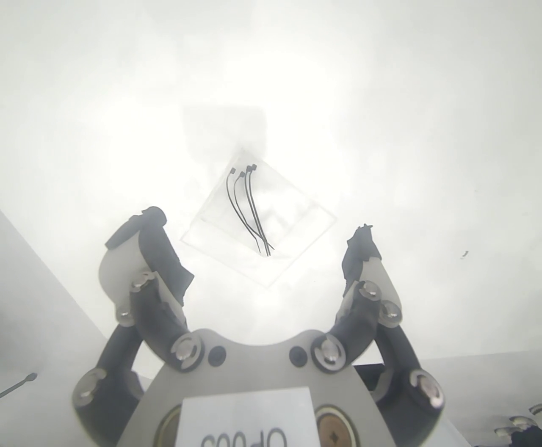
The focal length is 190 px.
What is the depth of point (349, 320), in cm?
7.2
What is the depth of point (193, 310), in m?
0.254
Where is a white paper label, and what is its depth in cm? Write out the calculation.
Pixel: (275, 418)
Edges: (180, 417), (314, 417)
Span in pixels = 314 - 180 = 134 px
True span: about 3.3 cm
Depth = focal length * true span / span in pixels = 190 * 3.3 / 134 = 4.7 cm
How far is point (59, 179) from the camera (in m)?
0.182
